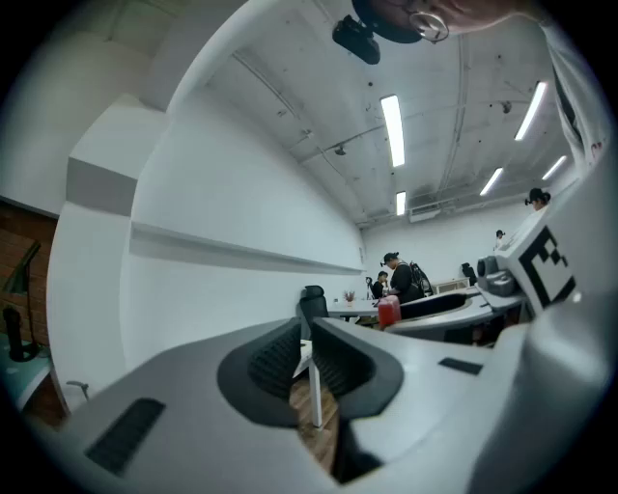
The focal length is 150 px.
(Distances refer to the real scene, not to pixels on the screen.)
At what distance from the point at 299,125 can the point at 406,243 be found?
429.8cm

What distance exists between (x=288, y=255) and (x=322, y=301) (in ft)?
2.767

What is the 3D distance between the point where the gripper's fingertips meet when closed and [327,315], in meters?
1.908

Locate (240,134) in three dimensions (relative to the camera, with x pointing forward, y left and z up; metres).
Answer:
(1.165, 0.678, 1.130)

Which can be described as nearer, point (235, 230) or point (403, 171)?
point (235, 230)

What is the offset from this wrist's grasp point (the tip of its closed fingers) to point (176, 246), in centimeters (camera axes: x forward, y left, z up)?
(65.2, 87.6, 5.8)

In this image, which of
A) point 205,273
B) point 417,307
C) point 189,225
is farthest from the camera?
point 205,273

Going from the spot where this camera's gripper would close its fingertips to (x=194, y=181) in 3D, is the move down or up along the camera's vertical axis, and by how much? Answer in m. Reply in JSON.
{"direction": "up", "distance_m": 0.488}

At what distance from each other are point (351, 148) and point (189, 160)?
2.077m

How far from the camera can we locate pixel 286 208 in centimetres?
158.3

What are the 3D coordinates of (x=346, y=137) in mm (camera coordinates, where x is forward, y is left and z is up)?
(1693, -513, 1512)

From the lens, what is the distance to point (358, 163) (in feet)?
7.286

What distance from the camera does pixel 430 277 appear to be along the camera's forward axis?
11.570 ft

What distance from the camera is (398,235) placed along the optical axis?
4221mm

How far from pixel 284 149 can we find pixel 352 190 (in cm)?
164.0

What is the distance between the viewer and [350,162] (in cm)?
219.2

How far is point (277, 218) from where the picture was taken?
1.432 metres

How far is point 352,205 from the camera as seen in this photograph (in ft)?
10.960

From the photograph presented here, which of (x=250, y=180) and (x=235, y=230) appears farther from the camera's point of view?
(x=250, y=180)

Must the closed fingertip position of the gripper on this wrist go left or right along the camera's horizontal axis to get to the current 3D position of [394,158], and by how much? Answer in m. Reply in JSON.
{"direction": "right", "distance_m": 1.233}

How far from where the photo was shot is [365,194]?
3.049 metres

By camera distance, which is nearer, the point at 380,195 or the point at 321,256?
the point at 321,256

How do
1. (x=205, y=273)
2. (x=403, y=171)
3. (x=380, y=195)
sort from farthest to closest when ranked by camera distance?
(x=380, y=195), (x=403, y=171), (x=205, y=273)

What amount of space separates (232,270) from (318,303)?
3.741ft

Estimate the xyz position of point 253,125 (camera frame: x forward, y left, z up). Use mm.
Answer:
(1339, 640, 1409)

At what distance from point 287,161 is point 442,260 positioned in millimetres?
4804

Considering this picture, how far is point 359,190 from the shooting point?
290.8 centimetres
